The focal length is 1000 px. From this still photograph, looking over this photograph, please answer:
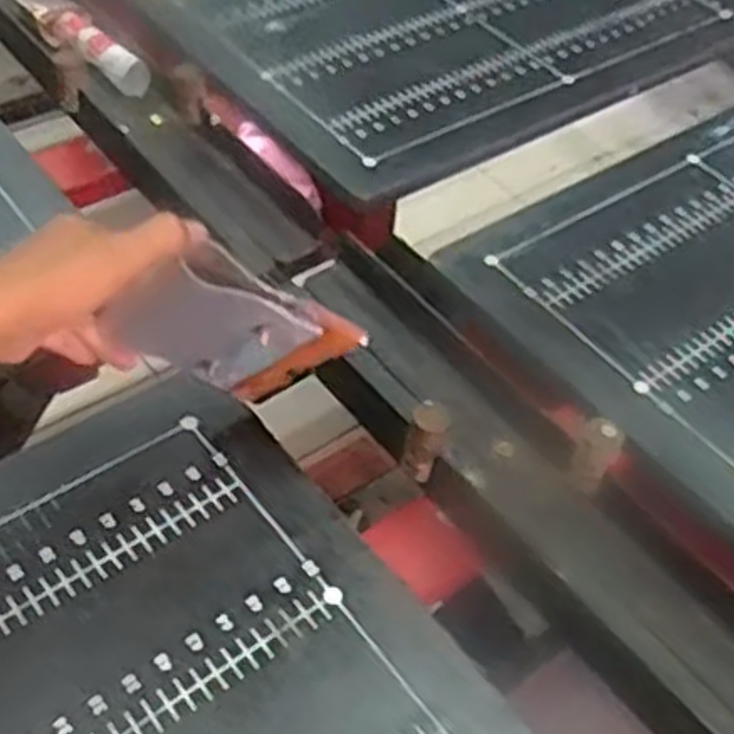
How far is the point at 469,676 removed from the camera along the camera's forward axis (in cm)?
56.1

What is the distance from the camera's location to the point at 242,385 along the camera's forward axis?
0.642 m

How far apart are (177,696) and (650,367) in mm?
400

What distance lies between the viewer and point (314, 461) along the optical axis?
781mm

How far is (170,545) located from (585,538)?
257 mm

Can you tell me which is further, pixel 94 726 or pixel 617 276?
pixel 617 276

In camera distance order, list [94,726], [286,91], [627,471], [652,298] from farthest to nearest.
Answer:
1. [286,91]
2. [652,298]
3. [627,471]
4. [94,726]

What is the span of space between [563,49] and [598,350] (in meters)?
0.412

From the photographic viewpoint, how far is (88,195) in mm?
845

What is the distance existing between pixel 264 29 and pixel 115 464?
0.518 metres

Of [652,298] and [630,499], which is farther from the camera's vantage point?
[652,298]

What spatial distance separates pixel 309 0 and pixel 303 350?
1.809ft

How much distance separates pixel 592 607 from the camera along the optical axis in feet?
1.972

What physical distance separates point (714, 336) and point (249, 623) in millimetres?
407

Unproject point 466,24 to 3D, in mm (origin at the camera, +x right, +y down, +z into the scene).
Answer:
(101, -349, 1015)

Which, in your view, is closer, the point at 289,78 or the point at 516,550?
the point at 516,550

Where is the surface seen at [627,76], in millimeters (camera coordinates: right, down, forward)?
(256, -286, 978)

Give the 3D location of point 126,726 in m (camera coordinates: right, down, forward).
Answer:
(-0.127, 0.190, 0.527)

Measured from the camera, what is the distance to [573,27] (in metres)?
1.030

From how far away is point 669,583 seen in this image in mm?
613

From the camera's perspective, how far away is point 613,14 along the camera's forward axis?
105.4cm

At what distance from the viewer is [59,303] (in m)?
0.492

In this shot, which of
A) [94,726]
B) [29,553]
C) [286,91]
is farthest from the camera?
[286,91]
